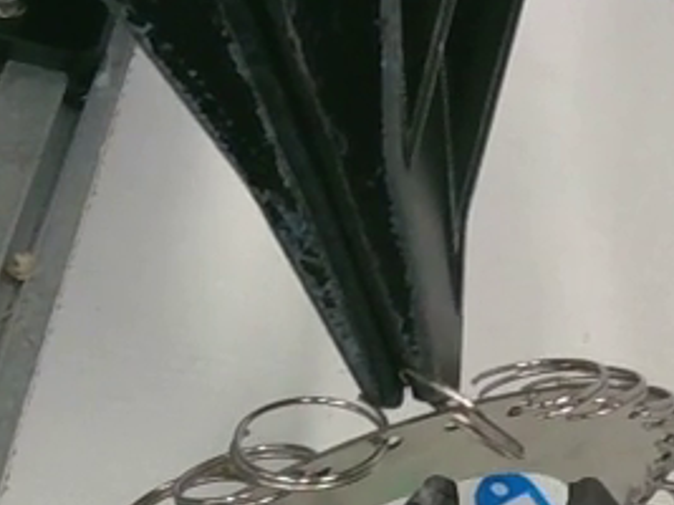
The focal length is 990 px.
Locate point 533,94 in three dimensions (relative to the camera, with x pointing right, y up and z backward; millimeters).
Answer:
(92, 73, -460)

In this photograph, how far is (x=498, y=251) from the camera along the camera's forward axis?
387 millimetres

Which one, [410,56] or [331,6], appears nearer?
[331,6]

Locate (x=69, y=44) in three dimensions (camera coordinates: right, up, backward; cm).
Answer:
(-9.7, 7.6, -40.5)

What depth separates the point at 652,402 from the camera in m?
0.162

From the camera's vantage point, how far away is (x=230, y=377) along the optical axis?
0.324 metres

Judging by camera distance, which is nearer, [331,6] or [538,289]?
[331,6]

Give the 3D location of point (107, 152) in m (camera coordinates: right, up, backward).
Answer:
(-0.080, 0.034, -0.379)

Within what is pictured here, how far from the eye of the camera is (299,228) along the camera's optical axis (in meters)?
0.131

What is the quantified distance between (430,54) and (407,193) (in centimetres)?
1.9

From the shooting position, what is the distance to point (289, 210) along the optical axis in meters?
0.130

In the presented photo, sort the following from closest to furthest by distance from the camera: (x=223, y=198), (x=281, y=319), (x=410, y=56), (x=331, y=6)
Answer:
1. (x=331, y=6)
2. (x=410, y=56)
3. (x=281, y=319)
4. (x=223, y=198)

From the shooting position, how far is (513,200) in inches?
16.12

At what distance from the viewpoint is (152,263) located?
0.348 m

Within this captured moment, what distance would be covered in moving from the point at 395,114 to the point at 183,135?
27.8cm

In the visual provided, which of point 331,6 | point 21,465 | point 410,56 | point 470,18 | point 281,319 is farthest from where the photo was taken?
point 281,319

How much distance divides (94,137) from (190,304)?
0.271ft

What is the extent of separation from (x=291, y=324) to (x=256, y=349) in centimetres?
1.7

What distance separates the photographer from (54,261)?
1.130ft

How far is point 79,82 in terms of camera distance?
1.327ft

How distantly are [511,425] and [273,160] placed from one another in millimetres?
58

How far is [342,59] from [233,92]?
14 mm
